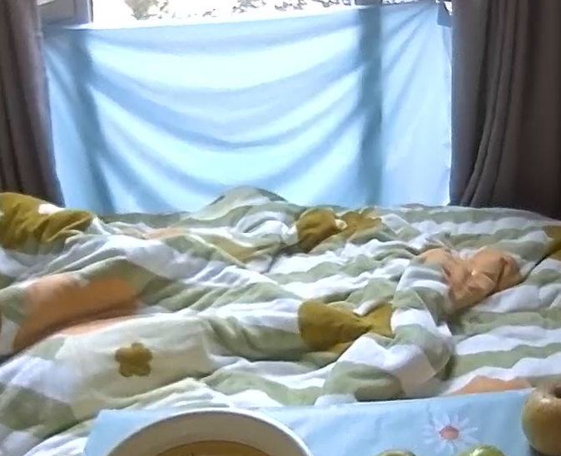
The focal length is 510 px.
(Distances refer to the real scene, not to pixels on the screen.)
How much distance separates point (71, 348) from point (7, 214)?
1.566 ft

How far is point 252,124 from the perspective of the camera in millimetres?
1626

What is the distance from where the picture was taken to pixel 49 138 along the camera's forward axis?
1485 millimetres

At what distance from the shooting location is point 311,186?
168.8 cm

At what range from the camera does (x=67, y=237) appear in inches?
42.06

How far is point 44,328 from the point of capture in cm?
89.7

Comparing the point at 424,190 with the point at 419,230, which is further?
the point at 424,190

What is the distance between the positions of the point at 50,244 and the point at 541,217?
50.63 inches

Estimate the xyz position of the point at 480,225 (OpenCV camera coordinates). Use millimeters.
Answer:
(535, -20, 1313)

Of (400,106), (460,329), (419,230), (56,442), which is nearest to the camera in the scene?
(56,442)

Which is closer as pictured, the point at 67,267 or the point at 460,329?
the point at 460,329

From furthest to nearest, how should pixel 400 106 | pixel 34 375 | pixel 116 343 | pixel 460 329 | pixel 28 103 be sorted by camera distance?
pixel 400 106 → pixel 28 103 → pixel 460 329 → pixel 116 343 → pixel 34 375

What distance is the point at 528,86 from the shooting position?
4.566 ft

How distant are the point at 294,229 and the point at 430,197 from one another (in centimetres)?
64.1

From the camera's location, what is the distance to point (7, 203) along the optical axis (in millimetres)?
1142

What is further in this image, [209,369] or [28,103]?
[28,103]

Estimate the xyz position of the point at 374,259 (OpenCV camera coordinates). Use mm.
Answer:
(212, 69, 1155)

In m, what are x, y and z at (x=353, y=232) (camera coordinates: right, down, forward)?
(0.180, 0.010, 1.271)

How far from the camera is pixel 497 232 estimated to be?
125.4cm

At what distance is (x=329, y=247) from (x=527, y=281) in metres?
0.48

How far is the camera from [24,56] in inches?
52.39

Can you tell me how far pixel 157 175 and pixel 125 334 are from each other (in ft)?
2.92

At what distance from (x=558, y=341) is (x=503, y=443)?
495mm
